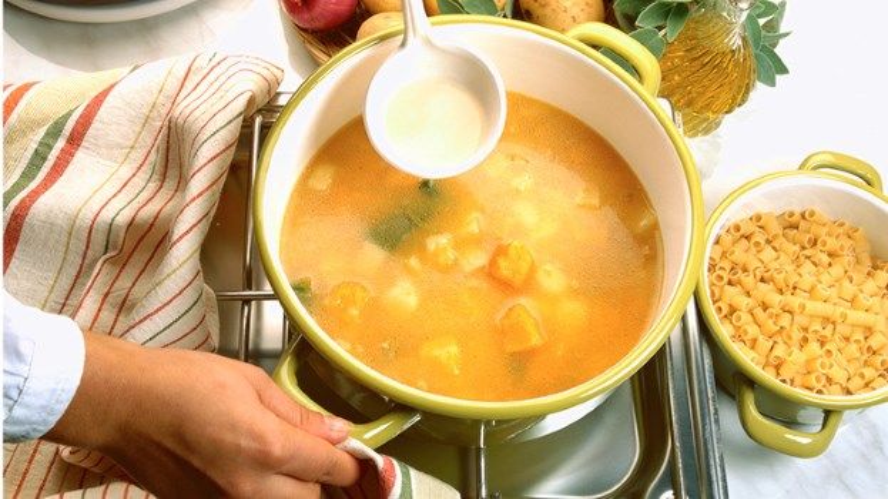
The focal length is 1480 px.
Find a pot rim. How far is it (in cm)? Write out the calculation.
Pixel: (471, 404)
Endpoints: (257, 233), (693, 275)
Span in the image = √((693 − 257)² + (275 − 233)²) = 438 px
Actual span ≈ 24.5 cm
Distance = focal length × actual span / span in the image = 1480 × 24.5 / 438 = 82.8 cm
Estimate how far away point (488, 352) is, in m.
0.910
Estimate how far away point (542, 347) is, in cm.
91.1
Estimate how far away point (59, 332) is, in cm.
77.5
